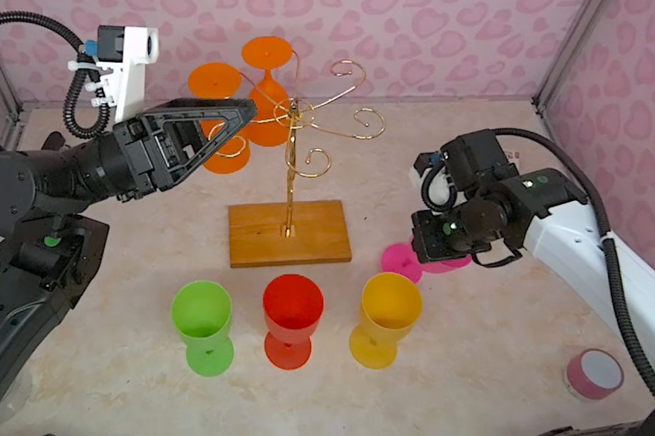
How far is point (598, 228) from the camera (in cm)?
53.0
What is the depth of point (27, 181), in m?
0.43
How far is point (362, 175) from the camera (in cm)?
110.2
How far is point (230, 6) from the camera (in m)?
1.08
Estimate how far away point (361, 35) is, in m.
1.14
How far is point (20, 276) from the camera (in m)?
0.49
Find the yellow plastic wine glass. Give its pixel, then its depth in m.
(391, 306), 0.809 m
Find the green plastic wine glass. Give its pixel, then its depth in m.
(202, 312), 0.812 m
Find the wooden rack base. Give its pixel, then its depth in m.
(320, 227), 1.004 m
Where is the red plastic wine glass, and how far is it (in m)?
(294, 304), 0.783 m
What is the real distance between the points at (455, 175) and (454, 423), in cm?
39.9
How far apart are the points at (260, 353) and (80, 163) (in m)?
0.52
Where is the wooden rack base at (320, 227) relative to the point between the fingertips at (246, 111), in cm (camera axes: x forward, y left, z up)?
52.1, -13.0, -17.2
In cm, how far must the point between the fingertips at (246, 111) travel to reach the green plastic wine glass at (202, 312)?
43.1
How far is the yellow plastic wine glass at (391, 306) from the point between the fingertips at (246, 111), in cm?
46.7
